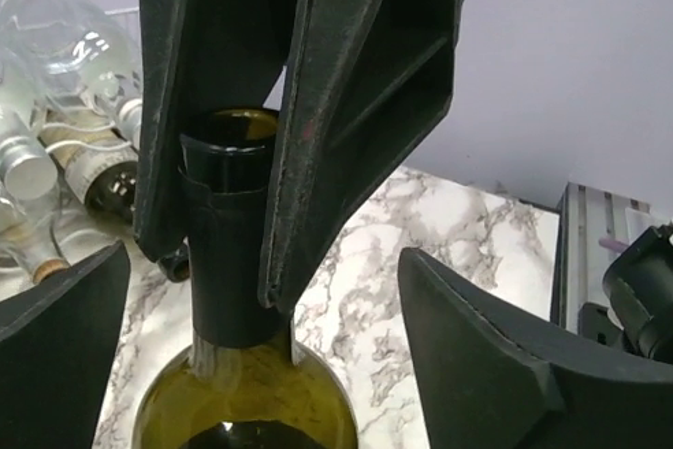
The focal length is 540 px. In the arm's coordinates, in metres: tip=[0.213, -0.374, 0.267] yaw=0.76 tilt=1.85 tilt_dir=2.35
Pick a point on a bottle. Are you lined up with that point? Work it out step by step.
Bottle: at (246, 431)
Spot straight below the gripper: (262, 260)
Error right in the image ≈ -0.001 m
Error up in the image ≈ -0.030 m
Image right, in the arm's axes = (cos(yaw), sin(yaw)) = (cos(0.76), sin(0.76)) = (0.725, 0.689)
Image up, in the arm's axes = (-sin(yaw), cos(yaw)) = (-0.689, 0.725)
Move = error right × image right + error up × image up = -0.001 × (0.725, 0.689) + (-0.030) × (-0.689, 0.725) = (0.020, -0.022) m
Goal = tip + move = (0.213, -0.374) + (0.020, -0.022) = (0.233, -0.396) m
Distance to move = √(0.020² + (-0.022)²) = 0.030 m
Lined up (within 0.02 m)? 0.030 ≥ 0.02, so no
